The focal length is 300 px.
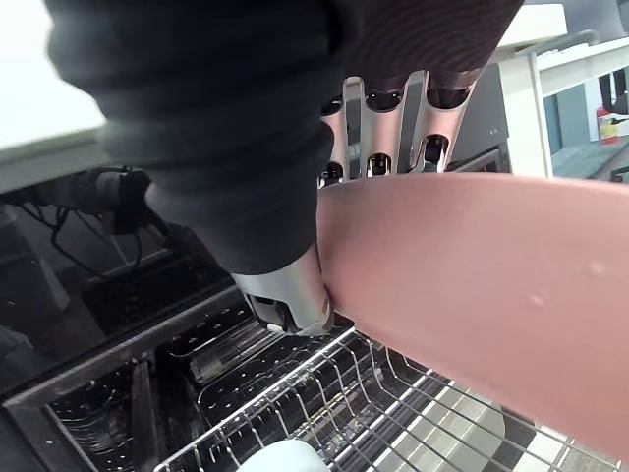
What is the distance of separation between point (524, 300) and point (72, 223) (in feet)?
0.695

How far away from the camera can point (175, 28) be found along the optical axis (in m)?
0.035

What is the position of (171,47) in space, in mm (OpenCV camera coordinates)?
(-17, -25, 37)

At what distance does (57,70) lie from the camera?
3.5 cm

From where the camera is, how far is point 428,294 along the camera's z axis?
7.6 centimetres

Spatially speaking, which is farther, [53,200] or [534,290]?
[53,200]

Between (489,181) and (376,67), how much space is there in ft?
0.121

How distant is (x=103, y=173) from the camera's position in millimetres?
160

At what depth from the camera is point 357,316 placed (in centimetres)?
9.8

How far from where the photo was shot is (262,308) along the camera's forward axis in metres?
0.089

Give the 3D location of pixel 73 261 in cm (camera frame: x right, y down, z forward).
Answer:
(-14.0, 0.8, 17.9)

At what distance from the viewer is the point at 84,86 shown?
3.7 centimetres

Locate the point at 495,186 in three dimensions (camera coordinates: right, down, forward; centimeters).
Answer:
(4.4, -1.4, 6.9)

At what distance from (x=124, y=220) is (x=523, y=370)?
205mm

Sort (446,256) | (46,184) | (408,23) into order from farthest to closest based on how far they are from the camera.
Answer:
(46,184)
(446,256)
(408,23)

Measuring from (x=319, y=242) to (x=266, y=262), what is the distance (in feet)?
0.111

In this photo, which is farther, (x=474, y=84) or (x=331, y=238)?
(x=331, y=238)

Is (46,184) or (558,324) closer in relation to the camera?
(558,324)

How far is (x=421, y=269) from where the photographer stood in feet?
0.253

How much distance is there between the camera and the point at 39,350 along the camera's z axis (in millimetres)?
173

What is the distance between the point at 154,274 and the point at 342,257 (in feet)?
0.521

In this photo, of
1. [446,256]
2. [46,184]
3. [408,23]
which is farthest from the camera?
[46,184]

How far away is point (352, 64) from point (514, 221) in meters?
0.048
